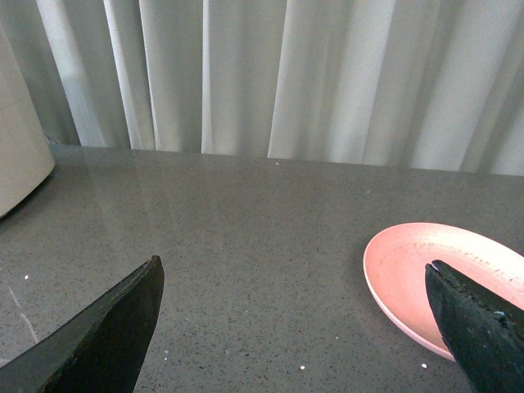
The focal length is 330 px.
The plate at (397,254): left or right of the hand?
From what I can see, right.
The plate at (397,254): how far in front of the fingers, along the direction the hand points, in meters?
Roughly 0.279 m.
